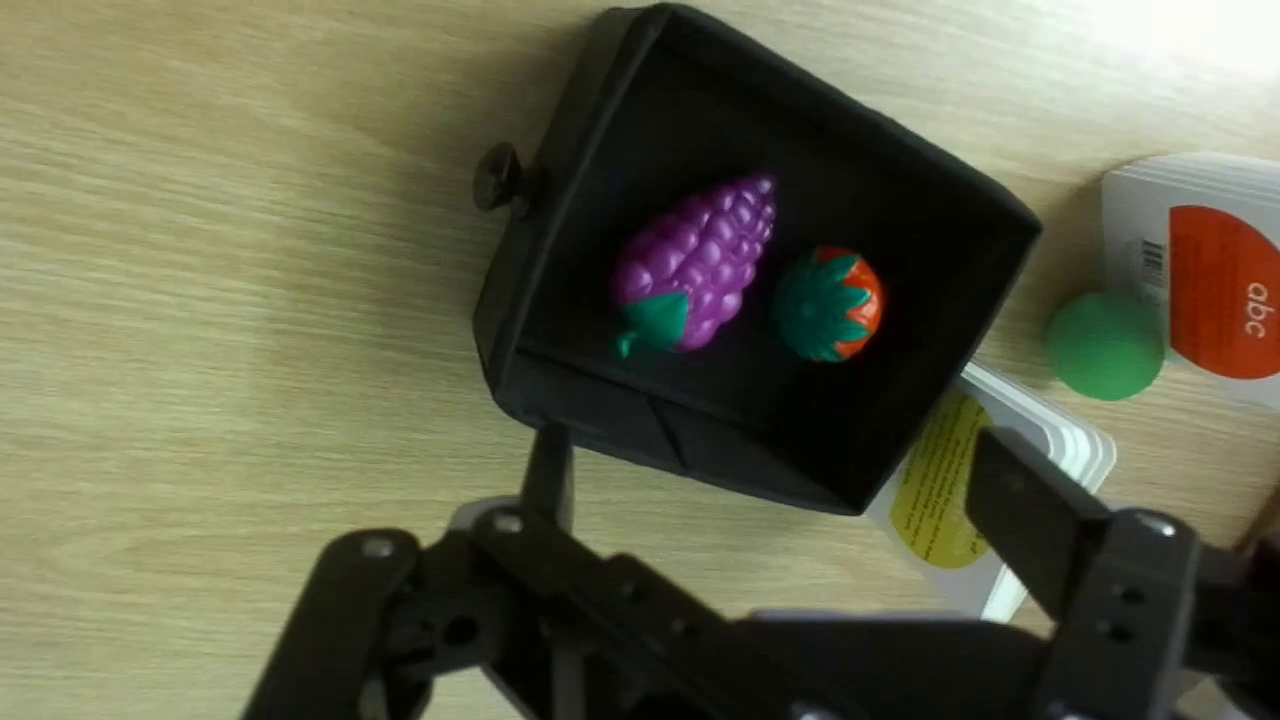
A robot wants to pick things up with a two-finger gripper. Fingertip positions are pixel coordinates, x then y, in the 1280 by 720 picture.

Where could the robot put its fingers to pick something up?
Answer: [[589, 292], [786, 221]]

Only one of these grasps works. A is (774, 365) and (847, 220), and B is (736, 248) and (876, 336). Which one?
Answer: A

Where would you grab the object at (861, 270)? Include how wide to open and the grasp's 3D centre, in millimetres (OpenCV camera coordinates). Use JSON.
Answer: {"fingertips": [[791, 362], [851, 230]], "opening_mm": 61, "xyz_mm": [76, -27, 310]}

